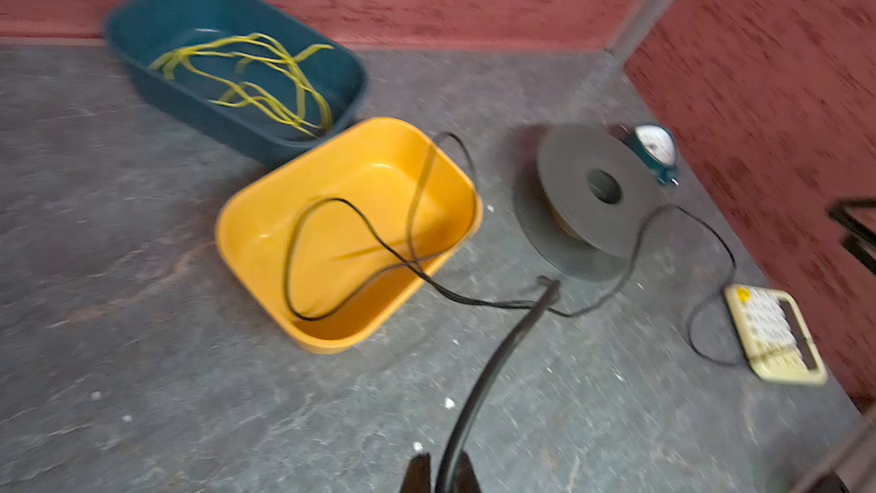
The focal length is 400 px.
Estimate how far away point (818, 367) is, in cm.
55.9
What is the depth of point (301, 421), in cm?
34.8
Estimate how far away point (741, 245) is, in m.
0.676
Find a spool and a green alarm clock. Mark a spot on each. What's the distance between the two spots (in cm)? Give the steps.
Spool: pixel (588, 191), depth ≈ 50.9 cm
Green alarm clock: pixel (652, 141), depth ≈ 63.2 cm
Offset in the image plane ≈ 17.1 cm
Depth offset = 63.2 - 50.9 = 12.3 cm
Total distance = sqrt(offset in the image plane^2 + depth offset^2) = sqrt(17.1^2 + 12.3^2) = 21.1 cm
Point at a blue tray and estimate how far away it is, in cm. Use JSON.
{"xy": [192, 8], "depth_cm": 46.7}
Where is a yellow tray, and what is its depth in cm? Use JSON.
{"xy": [367, 166], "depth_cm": 48.3}
